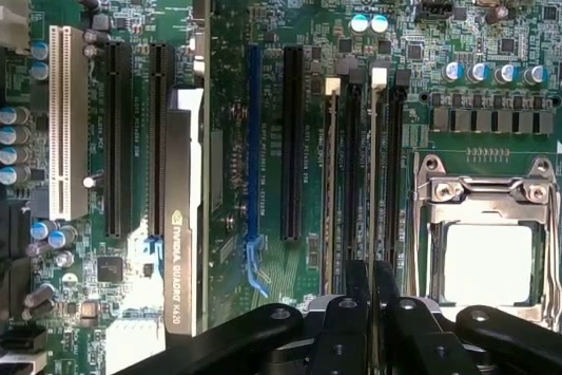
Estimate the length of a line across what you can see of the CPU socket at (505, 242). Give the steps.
Real span ≈ 6.5 cm
Edges: (428, 242), (560, 242)
Apparent span = 560 − 428 = 132 px
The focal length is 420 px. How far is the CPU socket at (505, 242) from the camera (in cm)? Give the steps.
Depth = focal length × real span ÷ apparent span = 420 × 6.5 ÷ 132 = 20.7 cm
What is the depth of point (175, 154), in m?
0.130
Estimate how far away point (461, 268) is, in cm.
19.9
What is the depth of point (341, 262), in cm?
20.0
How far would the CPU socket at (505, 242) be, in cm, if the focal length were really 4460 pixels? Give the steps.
Depth = focal length × real span ÷ apparent span = 4460 × 6.5 ÷ 132 = 219.6 cm
